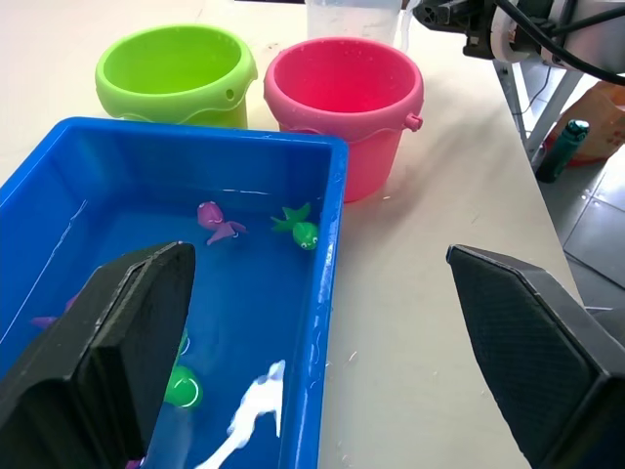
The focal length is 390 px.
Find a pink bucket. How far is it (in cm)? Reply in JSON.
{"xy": [350, 88], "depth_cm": 31.7}
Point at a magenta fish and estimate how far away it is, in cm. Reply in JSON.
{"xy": [209, 214], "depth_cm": 27.1}
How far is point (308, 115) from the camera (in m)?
0.242
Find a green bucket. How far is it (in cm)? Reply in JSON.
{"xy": [193, 56], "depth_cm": 31.9}
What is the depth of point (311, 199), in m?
0.262
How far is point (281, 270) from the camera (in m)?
0.253
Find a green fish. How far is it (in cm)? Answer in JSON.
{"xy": [305, 232], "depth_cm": 25.0}
